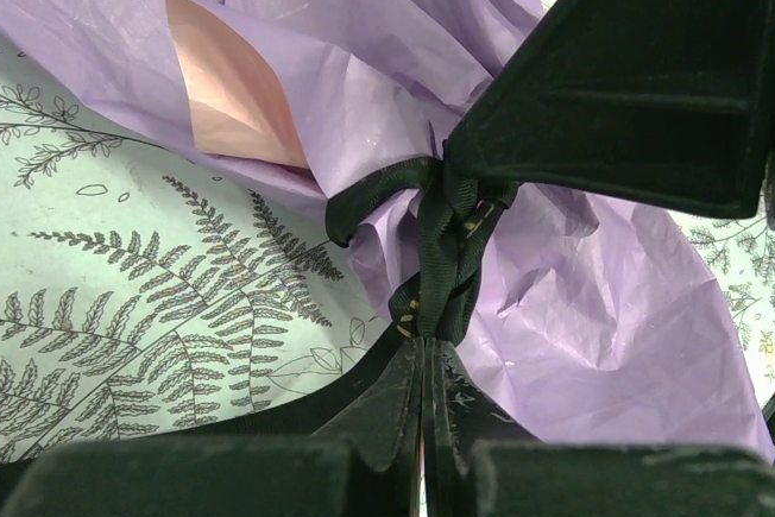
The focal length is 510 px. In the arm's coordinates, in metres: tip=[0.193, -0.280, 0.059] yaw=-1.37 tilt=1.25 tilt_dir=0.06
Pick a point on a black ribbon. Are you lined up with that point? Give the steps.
Black ribbon: at (433, 301)
Spot straight below the gripper: (378, 378)
Gap right in the picture ≈ -0.002 m
Gap up in the picture ≈ 0.014 m
Picture right, in the arm's axes = (cos(yaw), sin(yaw)) = (cos(-1.37), sin(-1.37)) = (0.199, -0.980)
Picture up, in the arm's axes = (-sin(yaw), cos(yaw)) = (0.980, 0.199)
Move = gap right · picture right + gap up · picture up = -0.002 · (0.199, -0.980) + 0.014 · (0.980, 0.199) = (0.013, 0.005) m
Goal = tip + move = (0.193, -0.280) + (0.013, 0.005) = (0.206, -0.275) m
Distance to move = √(0.013² + 0.005²) = 0.014 m
Lined up (within 0.02 m)? 0.014 < 0.02, so yes
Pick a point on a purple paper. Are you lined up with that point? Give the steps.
Purple paper: at (600, 351)
Spot straight below the gripper: (378, 378)
Gap right in the picture ≈ 0.083 m
Gap up in the picture ≈ 0.014 m
Picture right, in the arm's axes = (cos(yaw), sin(yaw)) = (cos(-1.37), sin(-1.37)) = (0.199, -0.980)
Picture up, in the arm's axes = (-sin(yaw), cos(yaw)) = (0.980, 0.199)
Move = gap right · picture right + gap up · picture up = 0.083 · (0.199, -0.980) + 0.014 · (0.980, 0.199) = (0.030, -0.079) m
Goal = tip + move = (0.193, -0.280) + (0.030, -0.079) = (0.223, -0.359) m
Distance to move = √(0.030² + (-0.079)²) = 0.085 m
Lined up (within 0.02 m)? 0.085 ≥ 0.02, so no
